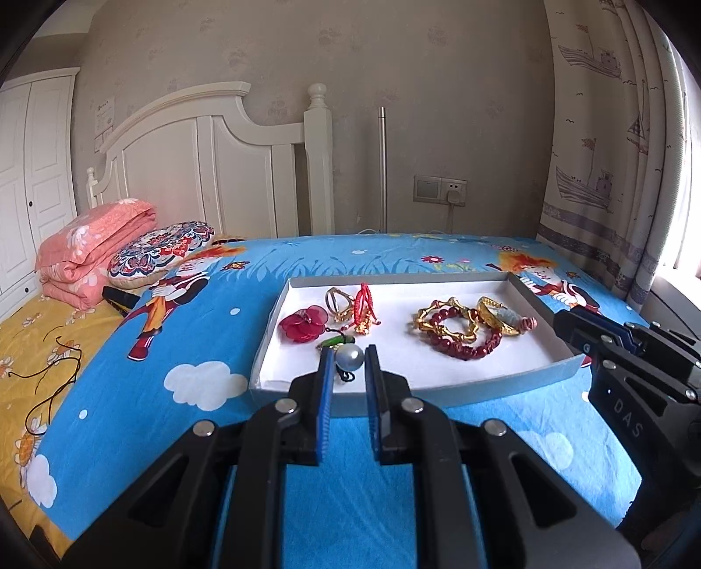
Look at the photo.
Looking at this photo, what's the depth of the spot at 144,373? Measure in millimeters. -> Close to 209 mm.
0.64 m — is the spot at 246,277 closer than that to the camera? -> yes
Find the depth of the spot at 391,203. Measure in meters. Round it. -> 0.85 m.
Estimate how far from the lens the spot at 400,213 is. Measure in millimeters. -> Maybe 861 mm.
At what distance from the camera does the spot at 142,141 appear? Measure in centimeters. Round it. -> Roughly 81 cm from the viewpoint.
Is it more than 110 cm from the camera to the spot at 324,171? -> no
